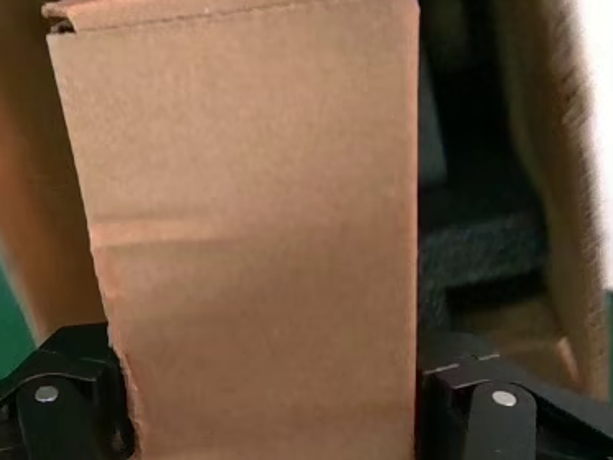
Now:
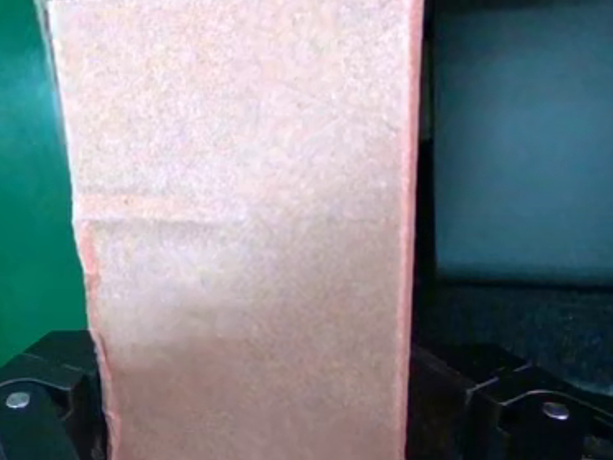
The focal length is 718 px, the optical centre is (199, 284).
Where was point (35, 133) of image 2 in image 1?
out of view
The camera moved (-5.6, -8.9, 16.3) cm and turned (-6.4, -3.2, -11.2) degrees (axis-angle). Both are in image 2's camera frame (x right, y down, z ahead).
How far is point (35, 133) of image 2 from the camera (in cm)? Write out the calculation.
Match in image 1: out of view, so can't triangulate
Depth: about 97.5 cm
